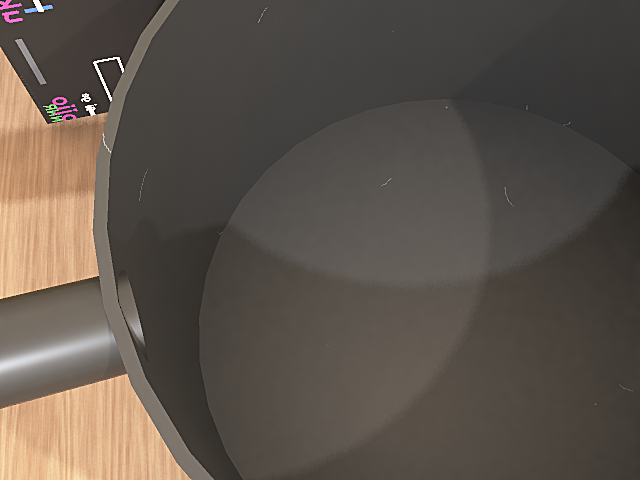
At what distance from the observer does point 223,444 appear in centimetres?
24.6

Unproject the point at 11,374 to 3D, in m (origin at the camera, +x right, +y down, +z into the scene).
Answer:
(-0.060, 0.026, 0.143)

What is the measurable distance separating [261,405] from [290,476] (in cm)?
2.5

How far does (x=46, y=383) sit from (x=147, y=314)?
36 mm

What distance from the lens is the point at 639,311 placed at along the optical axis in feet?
0.869

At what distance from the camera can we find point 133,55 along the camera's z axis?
174 mm

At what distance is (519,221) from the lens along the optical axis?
0.916ft

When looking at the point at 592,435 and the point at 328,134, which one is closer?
the point at 592,435

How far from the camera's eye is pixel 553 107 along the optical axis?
29.1 cm

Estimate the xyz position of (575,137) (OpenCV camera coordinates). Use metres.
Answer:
(0.102, -0.041, 0.294)

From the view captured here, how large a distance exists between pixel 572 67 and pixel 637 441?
0.435 feet

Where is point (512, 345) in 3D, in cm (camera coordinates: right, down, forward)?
(6.8, 3.7, 26.0)

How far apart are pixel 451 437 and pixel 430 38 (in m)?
0.141

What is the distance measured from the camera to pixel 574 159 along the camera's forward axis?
290 millimetres

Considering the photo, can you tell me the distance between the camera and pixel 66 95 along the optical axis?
288 millimetres

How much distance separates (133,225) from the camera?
179mm

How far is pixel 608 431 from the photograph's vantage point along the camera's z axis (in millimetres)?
248

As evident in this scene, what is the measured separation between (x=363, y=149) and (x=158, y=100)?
0.119m

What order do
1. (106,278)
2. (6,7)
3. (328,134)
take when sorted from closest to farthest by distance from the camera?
(106,278)
(6,7)
(328,134)

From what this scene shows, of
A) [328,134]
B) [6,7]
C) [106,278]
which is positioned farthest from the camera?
[328,134]

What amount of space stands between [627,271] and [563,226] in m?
0.028

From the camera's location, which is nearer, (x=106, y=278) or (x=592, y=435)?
(x=106, y=278)
